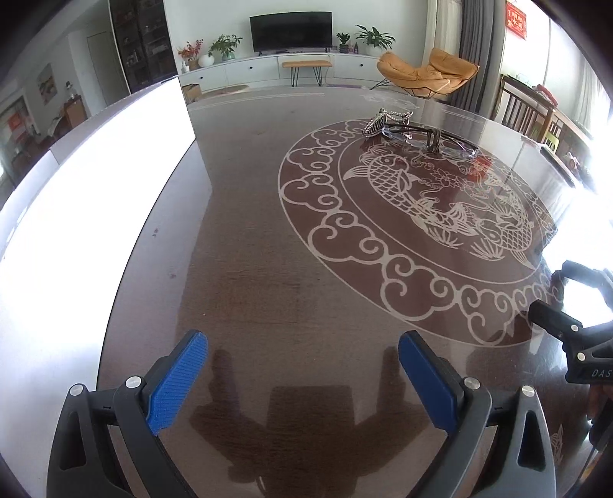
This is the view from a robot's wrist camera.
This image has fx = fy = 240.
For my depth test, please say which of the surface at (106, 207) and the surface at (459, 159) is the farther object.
the surface at (459, 159)
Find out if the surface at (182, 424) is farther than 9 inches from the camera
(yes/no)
no
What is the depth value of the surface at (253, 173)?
approximately 8.4 inches
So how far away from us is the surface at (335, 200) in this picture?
approximately 7.3 inches
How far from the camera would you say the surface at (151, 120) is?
approximately 6.7 inches
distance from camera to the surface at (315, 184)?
approximately 7.8 inches
